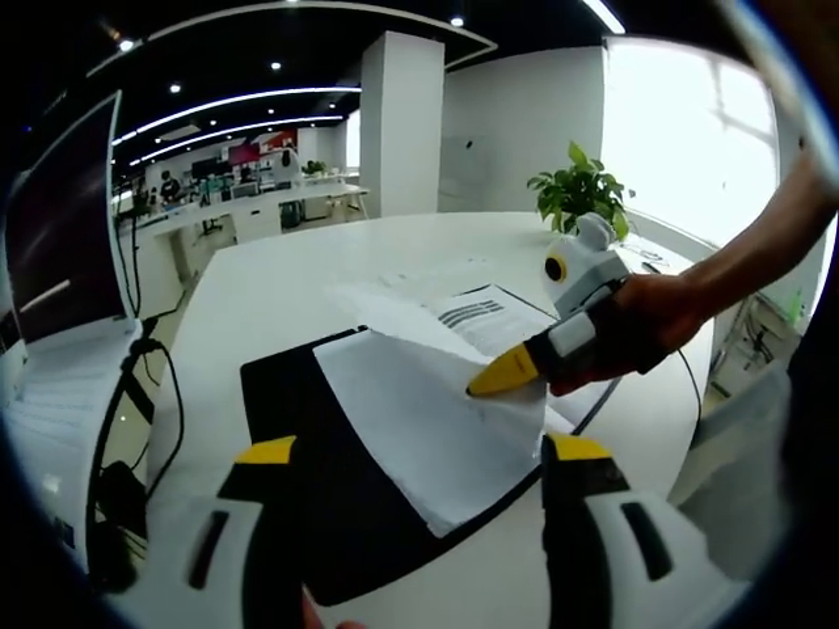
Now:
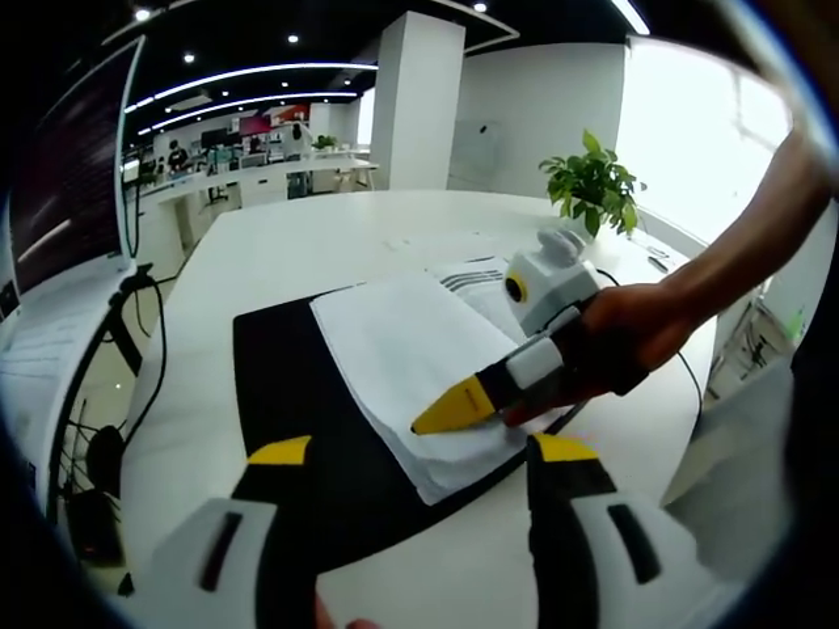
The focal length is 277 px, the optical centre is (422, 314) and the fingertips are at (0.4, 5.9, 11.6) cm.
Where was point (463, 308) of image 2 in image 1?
[462, 345]
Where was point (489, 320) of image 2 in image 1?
[487, 355]
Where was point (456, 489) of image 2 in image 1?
[465, 521]
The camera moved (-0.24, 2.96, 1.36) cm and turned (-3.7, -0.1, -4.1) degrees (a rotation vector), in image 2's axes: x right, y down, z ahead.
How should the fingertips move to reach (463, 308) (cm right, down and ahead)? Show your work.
Match in image 1: (462, 345)
Lens distortion: small
Corrected for the turn = (462, 345) rotated by (3.7, 0.1, 4.1) degrees = (461, 330)
Disparity in y = 330 − 308 = 22 px
Pixels from centre = 330 − 314 = 16 px
Depth = (focal length × move down − pixels from centre × move ahead) / disparity = (277 × 2.96 − 16 × 1.36) / 22 = (819.92 − 21.76) / 22 = 798.16 / 22 = 36.3 cm
Right of the camera = (x − centre x) × depth / focal length = (463 − 422) × 36.3 / 277 = 5.4 cm
Down from the camera = (y − centre y) × depth / focal length = (308 − 314) × 36.3 / 277 = -0.8 cm
From the fingertips = (right, down, depth) − fingertips = (5.4, -0.8, 36.3) − (0.4, 5.9, 11.6) = (5.0, -6.7, 24.7) cm
Between the fingers? no
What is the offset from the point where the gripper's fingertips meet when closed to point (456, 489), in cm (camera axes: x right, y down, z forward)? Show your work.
Match in image 1: (465, 521)
Lens distortion: too large to triangulate
Depth by eye ≈ 17.5 cm
Right of the camera ≈ 2.6 cm
Down from the camera ≈ 13.1 cm
From the fingertips = (right, down, depth) − fingertips = (2.6, 13.1, 17.5) − (0.4, 5.9, 11.6) = (2.2, 7.2, 5.9) cm
Between the fingers? no
